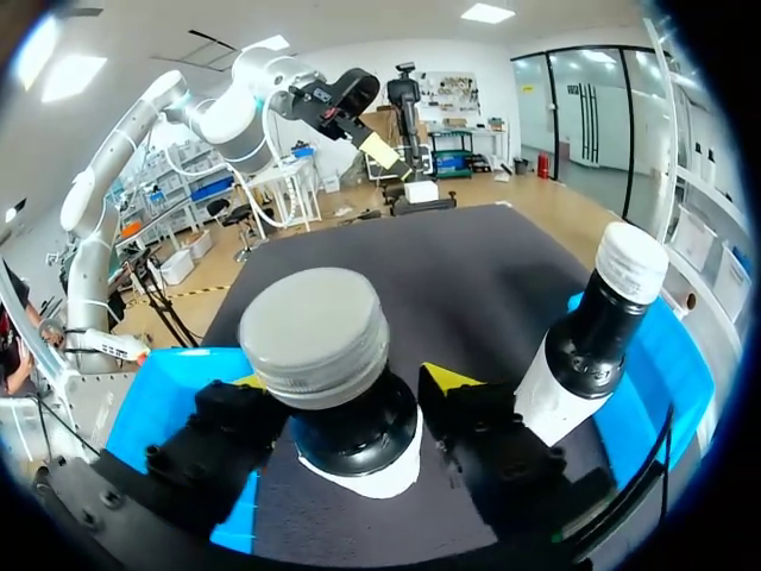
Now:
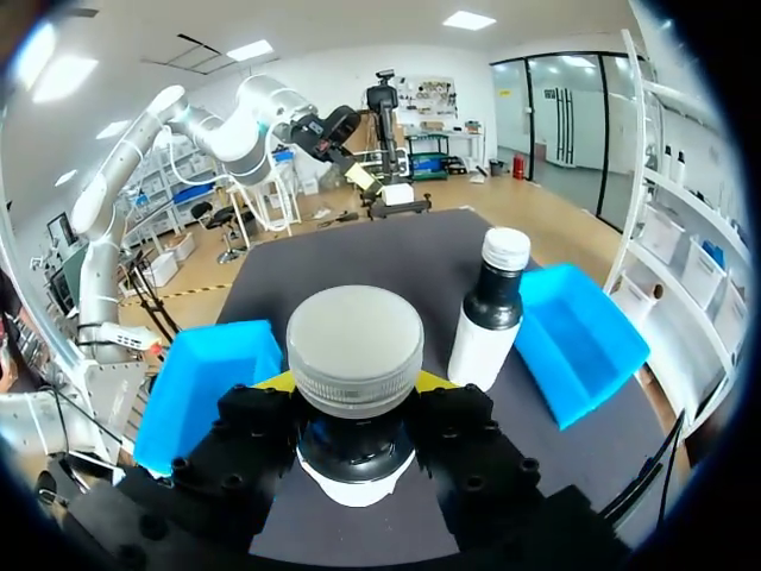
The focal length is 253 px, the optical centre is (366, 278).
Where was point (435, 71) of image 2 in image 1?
[456, 67]
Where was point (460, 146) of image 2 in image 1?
[484, 144]
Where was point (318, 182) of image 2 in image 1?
[339, 179]
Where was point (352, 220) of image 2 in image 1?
[374, 218]
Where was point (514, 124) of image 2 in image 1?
[537, 121]
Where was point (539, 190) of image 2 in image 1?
[564, 190]
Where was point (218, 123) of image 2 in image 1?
[212, 103]
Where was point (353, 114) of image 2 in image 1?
[369, 78]
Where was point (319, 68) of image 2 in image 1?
[337, 64]
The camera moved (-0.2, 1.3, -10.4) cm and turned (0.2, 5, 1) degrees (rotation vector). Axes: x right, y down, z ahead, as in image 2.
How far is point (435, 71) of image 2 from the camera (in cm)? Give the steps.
Same point in image 1: (456, 67)
Lens distortion: too large to triangulate
Depth ≈ 318.3 cm
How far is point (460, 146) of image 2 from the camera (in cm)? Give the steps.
Same point in image 1: (484, 144)
Lens distortion: too large to triangulate
Depth ≈ 402.7 cm
